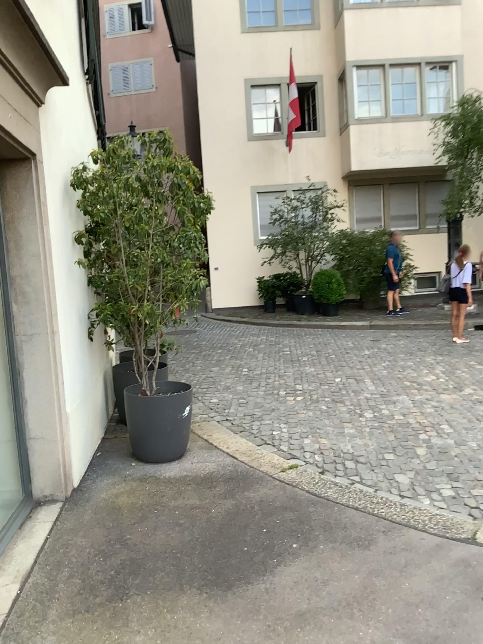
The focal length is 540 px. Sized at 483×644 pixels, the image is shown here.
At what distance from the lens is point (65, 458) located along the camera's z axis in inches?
137

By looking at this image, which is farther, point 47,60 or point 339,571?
point 47,60

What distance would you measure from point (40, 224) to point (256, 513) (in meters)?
2.20

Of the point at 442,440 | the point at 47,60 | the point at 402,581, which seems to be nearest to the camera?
the point at 402,581

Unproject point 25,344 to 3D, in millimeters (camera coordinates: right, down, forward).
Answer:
(-1356, 153, 3340)

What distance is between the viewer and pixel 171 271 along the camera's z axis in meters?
4.18

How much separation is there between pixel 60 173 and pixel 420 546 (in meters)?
3.36

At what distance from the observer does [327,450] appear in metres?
4.27

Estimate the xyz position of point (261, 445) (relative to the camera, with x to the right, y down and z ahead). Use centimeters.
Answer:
(16, 103, 442)

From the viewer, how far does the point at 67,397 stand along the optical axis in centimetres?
357

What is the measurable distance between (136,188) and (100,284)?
39.3 inches

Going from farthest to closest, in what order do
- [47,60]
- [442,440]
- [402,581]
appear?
[442,440] → [47,60] → [402,581]

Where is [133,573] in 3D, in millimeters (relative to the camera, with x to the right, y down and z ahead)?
(-525, 1219, 2574)

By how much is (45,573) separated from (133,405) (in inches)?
62.1

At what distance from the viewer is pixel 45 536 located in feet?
9.66

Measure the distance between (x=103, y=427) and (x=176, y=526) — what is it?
6.73 ft

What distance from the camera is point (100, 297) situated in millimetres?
4730

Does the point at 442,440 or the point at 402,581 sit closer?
the point at 402,581

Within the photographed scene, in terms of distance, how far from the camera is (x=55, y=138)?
3.73 metres

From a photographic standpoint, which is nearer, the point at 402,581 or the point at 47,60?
the point at 402,581

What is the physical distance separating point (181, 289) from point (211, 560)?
2.21m

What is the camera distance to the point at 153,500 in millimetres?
3391

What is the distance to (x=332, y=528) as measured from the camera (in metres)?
3.00
